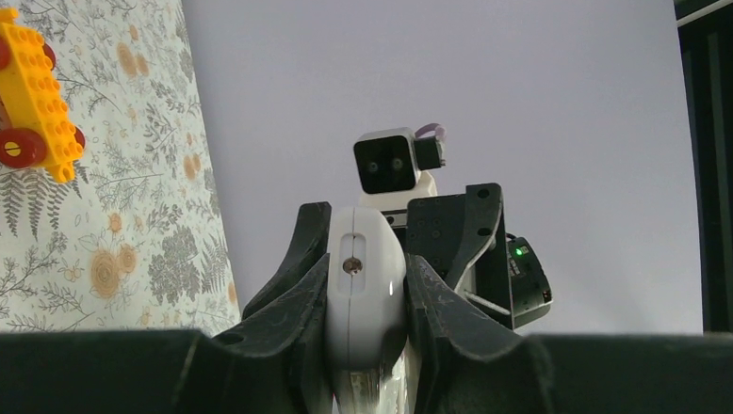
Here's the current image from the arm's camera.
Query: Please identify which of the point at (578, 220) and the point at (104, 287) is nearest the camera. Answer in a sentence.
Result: Checking the point at (578, 220) against the point at (104, 287), the one with less depth is the point at (104, 287).
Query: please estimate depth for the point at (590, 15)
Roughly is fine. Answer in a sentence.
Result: The distance between the lens and the point at (590, 15) is 0.77 m.
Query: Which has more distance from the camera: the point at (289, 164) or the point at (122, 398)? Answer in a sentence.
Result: For the point at (122, 398) versus the point at (289, 164), the deeper object is the point at (289, 164).
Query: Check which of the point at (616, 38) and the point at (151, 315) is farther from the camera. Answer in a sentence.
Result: Comparing how far the point at (616, 38) and the point at (151, 315) are from the camera, the farther is the point at (616, 38).
